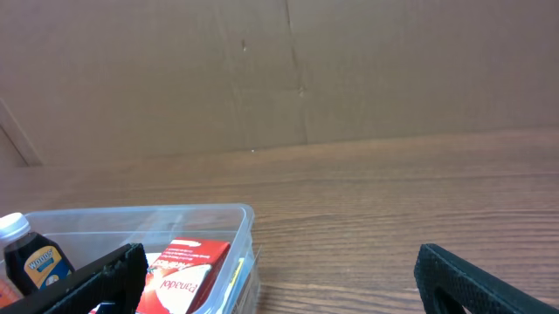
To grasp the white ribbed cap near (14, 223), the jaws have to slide left.
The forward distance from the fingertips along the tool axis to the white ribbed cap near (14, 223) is 18.2 centimeters.
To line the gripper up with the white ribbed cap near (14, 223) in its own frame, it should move 29.7 centimeters left and 13.0 centimeters down.
